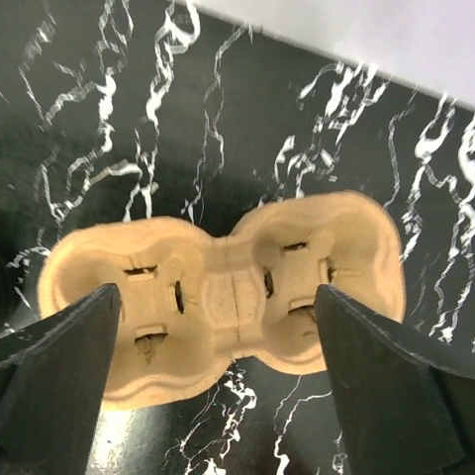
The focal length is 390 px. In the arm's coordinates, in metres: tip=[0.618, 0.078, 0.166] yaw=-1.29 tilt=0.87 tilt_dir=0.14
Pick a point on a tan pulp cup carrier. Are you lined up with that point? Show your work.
Tan pulp cup carrier: pixel (209, 301)
Where the gripper would land if lowered vertically: (194, 271)
Error right in the image ≈ 0.007 m
Error up in the image ≈ -0.017 m
Image right, in the arm's axes = (cos(yaw), sin(yaw)) = (cos(-1.29), sin(-1.29)) = (0.277, -0.961)
Image up, in the arm's axes = (-sin(yaw), cos(yaw)) = (0.961, 0.277)
Move = error right * image right + error up * image up = 0.007 * (0.277, -0.961) + (-0.017) * (0.961, 0.277) = (-0.014, -0.011) m
Target = tip + move = (0.618, 0.078) + (-0.014, -0.011) = (0.604, 0.067) m
Length of the move = sqrt((-0.014)^2 + (-0.011)^2) = 0.018 m
Lined up (within 0.02 m)? 0.018 < 0.02, so yes
